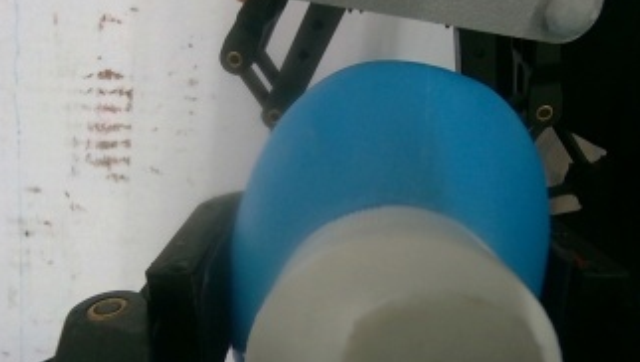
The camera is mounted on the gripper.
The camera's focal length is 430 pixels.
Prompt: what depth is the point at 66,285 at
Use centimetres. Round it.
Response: 28 cm.

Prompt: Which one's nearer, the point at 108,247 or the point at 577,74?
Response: The point at 108,247.

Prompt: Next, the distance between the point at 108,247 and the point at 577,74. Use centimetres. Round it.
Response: 40 cm.

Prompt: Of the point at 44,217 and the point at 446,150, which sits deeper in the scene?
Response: The point at 44,217.

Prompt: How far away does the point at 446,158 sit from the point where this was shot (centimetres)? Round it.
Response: 7 cm.

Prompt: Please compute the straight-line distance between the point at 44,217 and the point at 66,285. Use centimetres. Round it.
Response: 5 cm.

